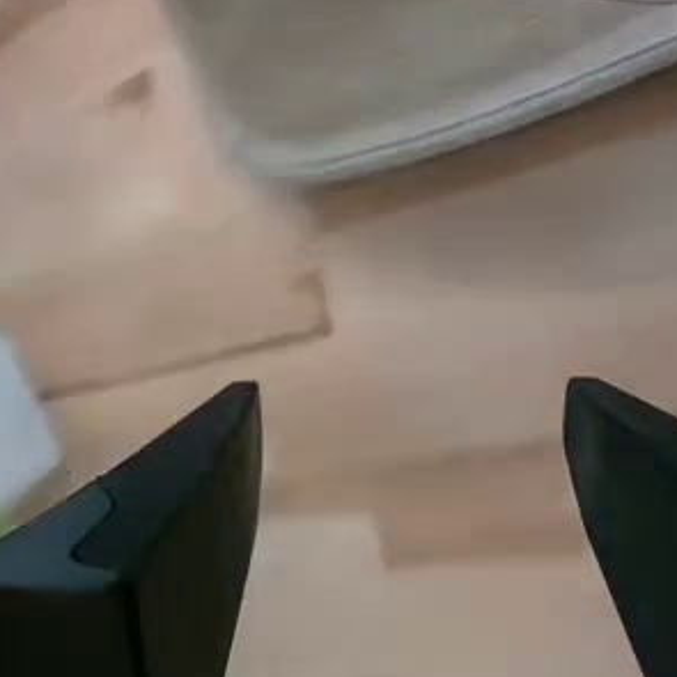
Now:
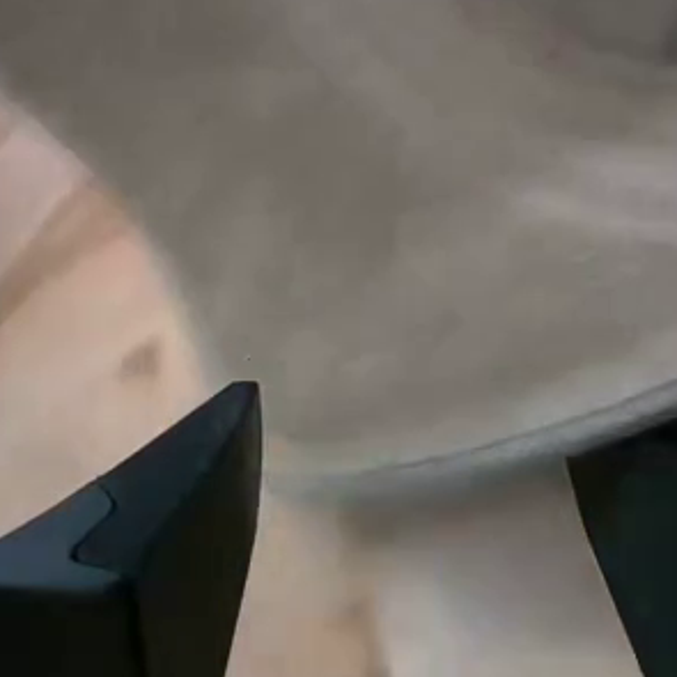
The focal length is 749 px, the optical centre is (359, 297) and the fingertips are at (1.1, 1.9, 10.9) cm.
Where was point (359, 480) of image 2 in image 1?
[329, 161]
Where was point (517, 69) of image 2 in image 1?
out of view
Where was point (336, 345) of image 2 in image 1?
[315, 68]
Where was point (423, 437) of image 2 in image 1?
[380, 130]
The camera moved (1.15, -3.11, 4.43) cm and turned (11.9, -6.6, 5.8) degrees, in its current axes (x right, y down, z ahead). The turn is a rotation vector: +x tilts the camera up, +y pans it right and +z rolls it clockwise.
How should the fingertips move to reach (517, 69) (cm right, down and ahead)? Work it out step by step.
Match in image 1: out of view, so can't triangulate
Estimated depth ≈ 11.1 cm
Right of the camera = (x - centre x) * depth / focal length = (517 - 359) * 11.1 / 749 = 2.3 cm
Down from the camera = (y - centre y) * depth / focal length = (69 - 297) * 11.1 / 749 = -3.4 cm
Offset = (right, down, depth) - fingertips = (2.3, -3.4, 11.1) - (1.1, 1.9, 10.9) = (1.2, -5.3, 0.2) cm
If I closed now, would that point be between the fingertips? no
